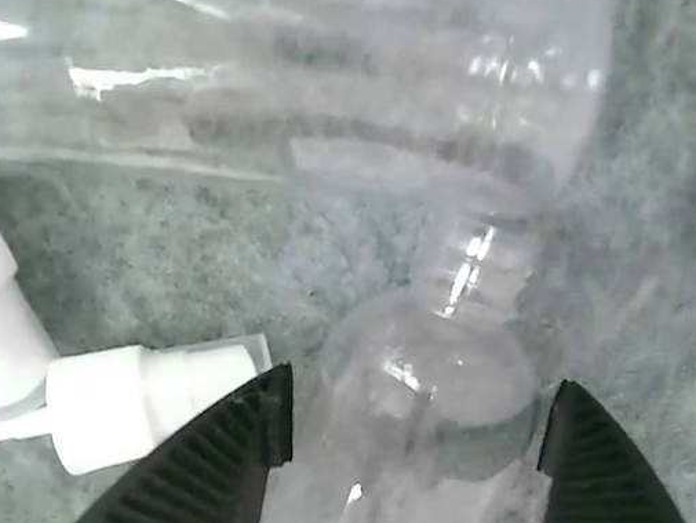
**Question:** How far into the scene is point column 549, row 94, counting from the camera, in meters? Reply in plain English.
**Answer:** Along the camera's viewing axis, point column 549, row 94 is 0.126 m out.

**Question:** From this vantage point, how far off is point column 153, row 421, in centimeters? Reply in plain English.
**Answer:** Point column 153, row 421 has a depth from the camera of 12.0 cm.

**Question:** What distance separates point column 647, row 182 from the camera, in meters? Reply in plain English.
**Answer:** In this image, the depth of point column 647, row 182 is roughly 0.132 m.

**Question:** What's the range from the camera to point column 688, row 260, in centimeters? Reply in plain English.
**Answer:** Looking through the camera, point column 688, row 260 is about 13.7 cm away.

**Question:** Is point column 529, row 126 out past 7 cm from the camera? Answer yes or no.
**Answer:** yes

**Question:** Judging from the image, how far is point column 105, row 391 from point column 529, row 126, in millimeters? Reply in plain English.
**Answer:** The real-world distance between point column 105, row 391 and point column 529, row 126 is approximately 99 mm.

